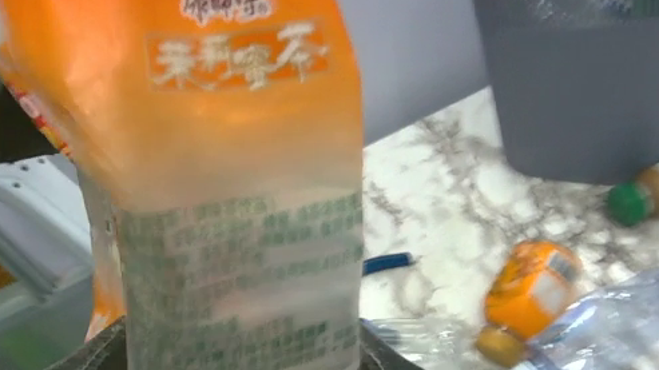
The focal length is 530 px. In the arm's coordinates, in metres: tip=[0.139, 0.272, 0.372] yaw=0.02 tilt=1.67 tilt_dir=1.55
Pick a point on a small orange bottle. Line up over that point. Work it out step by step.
Small orange bottle: pixel (532, 289)
Where the gripper would land: (244, 327)
Offset right in the image ≈ 0.146 m
Offset up in the image ≈ 0.219 m
Image right, in the arm's axes = (cos(yaw), sin(yaw)) = (cos(0.02), sin(0.02)) = (1.000, 0.020)
Image up, in the arm's axes = (-sin(yaw), cos(yaw)) = (-0.020, 1.000)
Move = offset right · image right + offset up · image up = 0.146 · (1.000, 0.020) + 0.219 · (-0.020, 1.000) = (0.142, 0.222) m
Target = tip + move = (0.139, 0.272) + (0.142, 0.222) = (0.281, 0.494) m
Length of the move = √(0.142² + 0.222²) = 0.264 m
Lined up before moving (within 0.02 m)? 0.264 ≥ 0.02, so no
